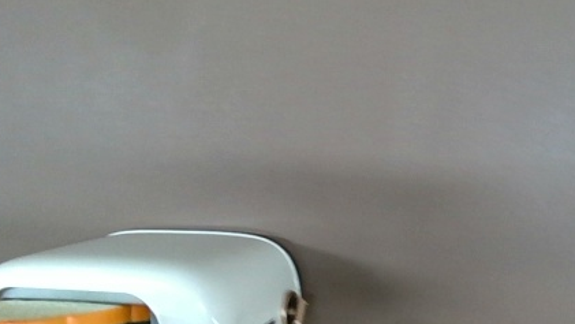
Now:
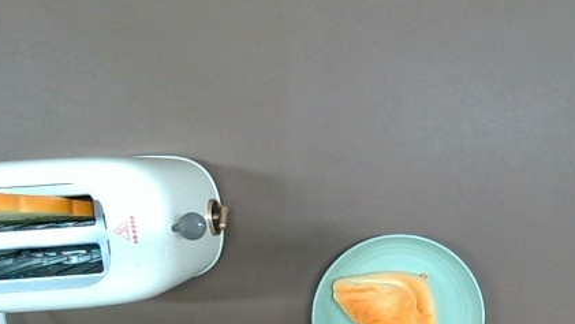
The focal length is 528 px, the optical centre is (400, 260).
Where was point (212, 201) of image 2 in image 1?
[288, 293]
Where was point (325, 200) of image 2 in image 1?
[418, 297]
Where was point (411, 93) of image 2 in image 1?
[534, 181]
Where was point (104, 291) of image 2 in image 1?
out of view
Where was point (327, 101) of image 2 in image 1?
[430, 184]
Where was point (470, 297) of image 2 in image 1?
out of view
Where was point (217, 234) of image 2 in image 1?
out of view
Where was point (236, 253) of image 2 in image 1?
out of view
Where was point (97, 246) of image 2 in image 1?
out of view
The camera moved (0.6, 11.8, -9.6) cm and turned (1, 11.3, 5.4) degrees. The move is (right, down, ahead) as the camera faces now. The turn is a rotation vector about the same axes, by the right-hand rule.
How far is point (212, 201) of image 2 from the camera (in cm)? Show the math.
Same point in image 1: (288, 293)
Lens distortion: small
Corrected for the turn = (288, 293) rotated by (-1, -11.3, -5.4) degrees = (177, 321)
Parallax in y = 321 - 201 = 120 px
Pixels from centre = 321 - 260 = 61 px
Depth = (focal length * move down - pixels from centre * move ahead) / parallax = (528 * 11.8 - 61 * (-9.6)) / 120 = (6230.4 - (-585.6)) / 120 = 6816 / 120 = 56.8 cm
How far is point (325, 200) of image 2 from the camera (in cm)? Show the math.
Same point in image 1: (418, 297)
Lens distortion: small
Corrected for the turn = (418, 297) rotated by (-1, -11.3, -5.4) degrees = (317, 310)
Parallax in y = 310 - 200 = 110 px
Pixels from centre = 310 - 260 = 50 px
Depth = (focal length * move down - pixels from centre * move ahead) / parallax = (528 * 11.8 - 50 * (-9.6)) / 110 = (6230.4 - (-480)) / 110 = 6710.4 / 110 = 61.0 cm
